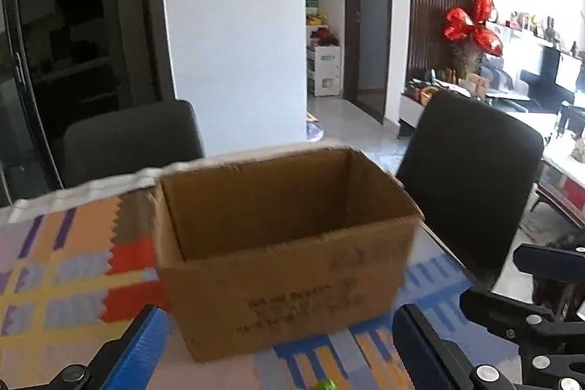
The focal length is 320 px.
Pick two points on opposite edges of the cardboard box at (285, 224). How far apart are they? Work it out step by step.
Physical span ≈ 20.1 cm
Edge pixels: (272, 157), (308, 336)
Span in the image = √((308 − 272)² + (336 − 157)²) = 183 px
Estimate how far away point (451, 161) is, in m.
0.750
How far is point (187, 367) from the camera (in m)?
0.317
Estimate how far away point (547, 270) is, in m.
0.145
